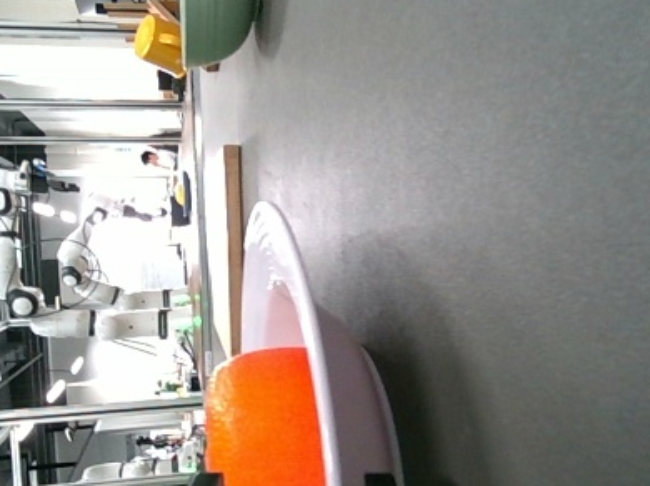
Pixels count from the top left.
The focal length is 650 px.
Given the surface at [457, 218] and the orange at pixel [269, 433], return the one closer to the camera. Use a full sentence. Weighing the surface at [457, 218] against the orange at pixel [269, 433] for camera distance, the nearer is the surface at [457, 218].
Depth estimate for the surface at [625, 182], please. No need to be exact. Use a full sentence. The z-distance from the camera to the surface at [625, 182] is 10cm.
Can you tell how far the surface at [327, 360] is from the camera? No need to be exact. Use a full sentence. The camera is separated from the surface at [327, 360] by 17cm.
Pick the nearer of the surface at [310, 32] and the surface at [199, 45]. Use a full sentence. Weighing the surface at [310, 32] against the surface at [199, 45] for camera distance, the nearer is the surface at [310, 32].
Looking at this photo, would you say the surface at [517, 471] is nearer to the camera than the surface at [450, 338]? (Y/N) Y
